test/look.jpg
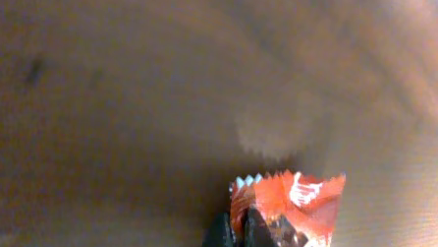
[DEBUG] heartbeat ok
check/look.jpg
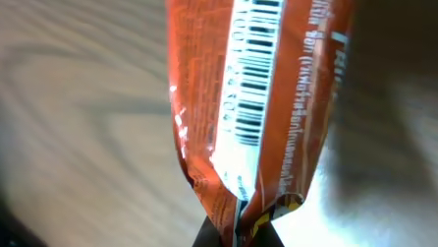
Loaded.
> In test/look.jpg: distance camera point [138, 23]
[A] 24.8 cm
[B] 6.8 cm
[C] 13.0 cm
B
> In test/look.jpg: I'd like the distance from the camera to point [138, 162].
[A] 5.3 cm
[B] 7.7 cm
B
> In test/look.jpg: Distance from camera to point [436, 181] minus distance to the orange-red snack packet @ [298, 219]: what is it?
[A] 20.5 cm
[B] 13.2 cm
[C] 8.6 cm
C
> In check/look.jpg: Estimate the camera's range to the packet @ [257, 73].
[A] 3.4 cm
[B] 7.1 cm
B
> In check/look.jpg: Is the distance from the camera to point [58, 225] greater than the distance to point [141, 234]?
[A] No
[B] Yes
B
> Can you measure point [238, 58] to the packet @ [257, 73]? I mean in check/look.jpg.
0.6 cm
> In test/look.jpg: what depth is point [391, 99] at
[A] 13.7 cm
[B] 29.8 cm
A
